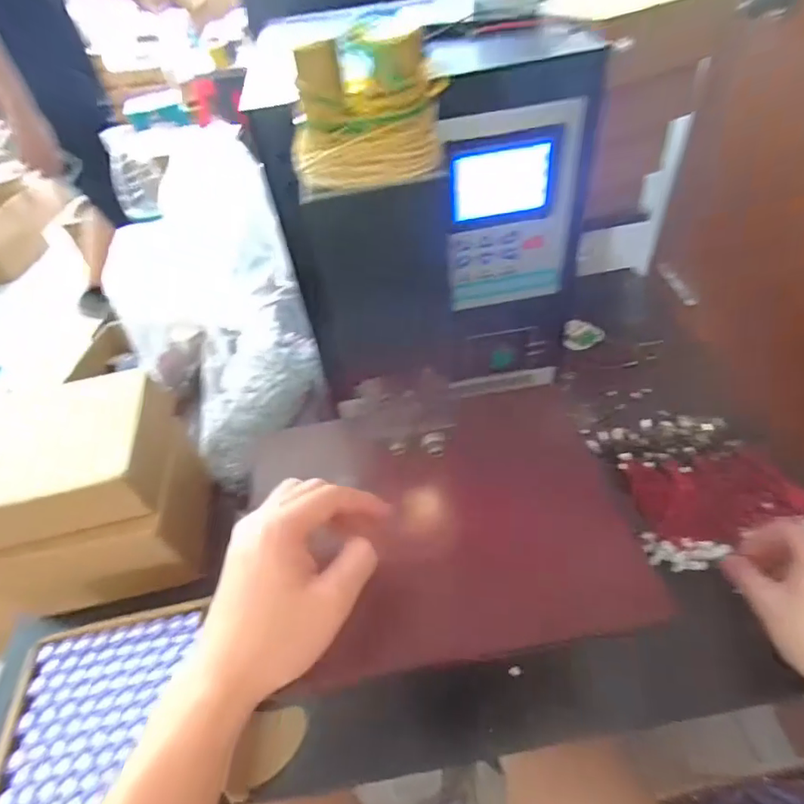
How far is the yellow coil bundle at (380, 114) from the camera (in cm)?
22.1
